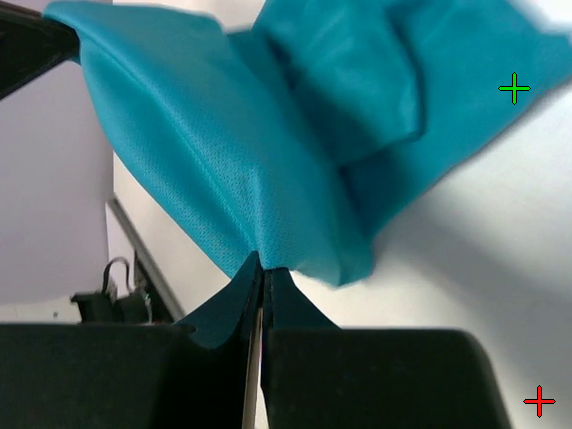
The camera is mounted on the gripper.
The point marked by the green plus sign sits 17.1 cm from the camera.
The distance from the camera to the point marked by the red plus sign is 19.0 cm.
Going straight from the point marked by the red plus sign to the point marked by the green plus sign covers 15.8 cm.
